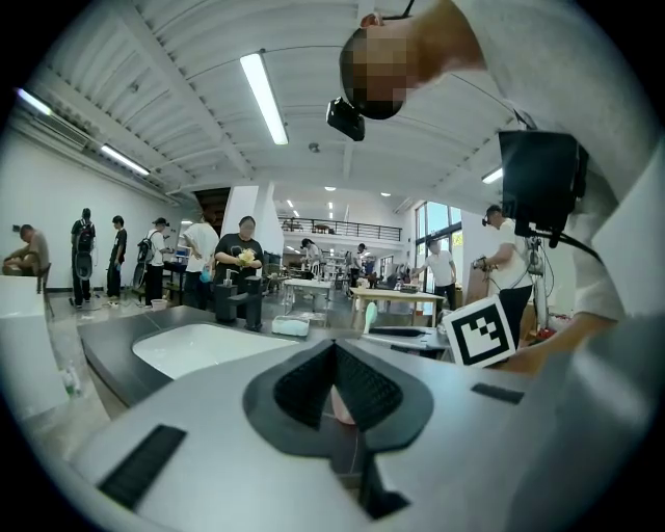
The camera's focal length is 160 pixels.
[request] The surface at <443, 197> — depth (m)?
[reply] Approx. 2.48 m.
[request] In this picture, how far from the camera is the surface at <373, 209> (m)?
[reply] Approx. 3.43 m.
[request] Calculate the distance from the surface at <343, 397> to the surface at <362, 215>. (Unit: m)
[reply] Approx. 3.64 m.
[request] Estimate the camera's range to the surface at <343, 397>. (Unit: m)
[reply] Approx. 0.09 m.
